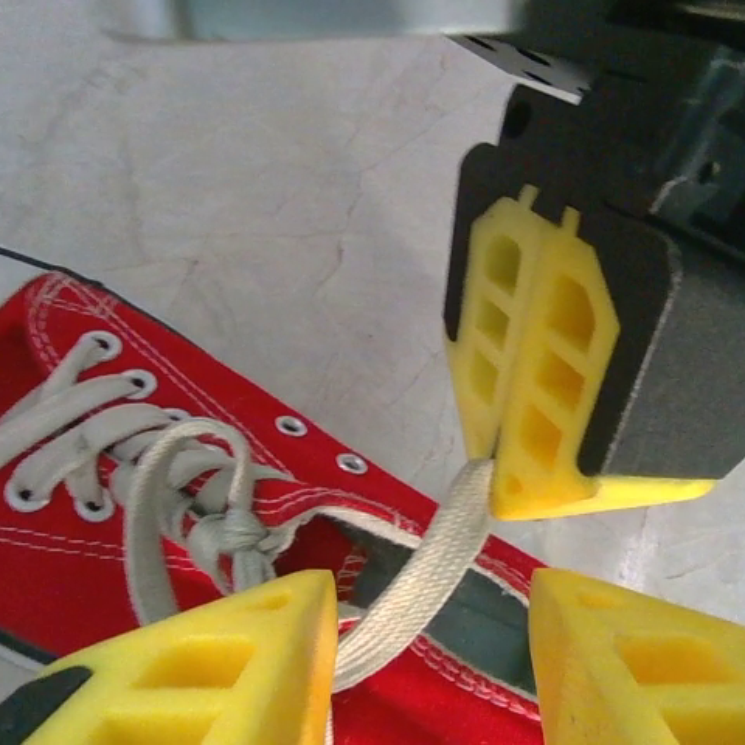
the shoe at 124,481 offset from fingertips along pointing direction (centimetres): 4.1
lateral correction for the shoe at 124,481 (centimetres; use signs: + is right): -6.7
